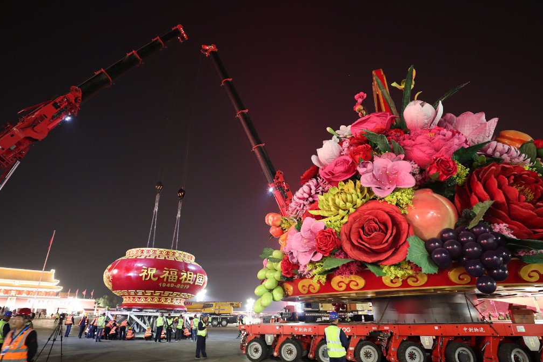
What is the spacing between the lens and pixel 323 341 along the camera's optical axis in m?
9.96

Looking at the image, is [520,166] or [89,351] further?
[89,351]

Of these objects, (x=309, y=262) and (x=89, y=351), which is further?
(x=89, y=351)

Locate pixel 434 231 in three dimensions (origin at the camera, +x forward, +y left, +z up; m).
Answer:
(3.22, -1.74, -0.54)

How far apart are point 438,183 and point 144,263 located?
18807mm

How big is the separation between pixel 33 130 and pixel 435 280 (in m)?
18.9

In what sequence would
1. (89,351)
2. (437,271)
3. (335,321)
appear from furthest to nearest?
1. (89,351)
2. (335,321)
3. (437,271)

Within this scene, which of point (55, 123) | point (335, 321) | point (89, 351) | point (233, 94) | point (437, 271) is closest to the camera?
point (437, 271)

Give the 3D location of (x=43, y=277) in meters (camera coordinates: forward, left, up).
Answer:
(54.49, 42.09, -17.83)

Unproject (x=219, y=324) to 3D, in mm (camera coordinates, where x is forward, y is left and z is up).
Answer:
(43804, 7636, -21132)

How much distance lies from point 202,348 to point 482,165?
12141mm

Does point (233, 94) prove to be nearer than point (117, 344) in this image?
No

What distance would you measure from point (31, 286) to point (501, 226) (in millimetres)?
67345

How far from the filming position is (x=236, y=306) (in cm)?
5295

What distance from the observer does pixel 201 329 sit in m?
12.0

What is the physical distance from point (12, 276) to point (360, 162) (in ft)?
227

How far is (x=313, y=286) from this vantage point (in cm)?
400

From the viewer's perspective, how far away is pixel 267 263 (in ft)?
15.3

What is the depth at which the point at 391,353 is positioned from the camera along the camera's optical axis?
871 cm

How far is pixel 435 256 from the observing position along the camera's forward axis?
9.64ft

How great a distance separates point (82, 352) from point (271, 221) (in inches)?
545

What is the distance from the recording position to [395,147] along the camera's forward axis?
3.52 metres

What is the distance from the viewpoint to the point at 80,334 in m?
21.6
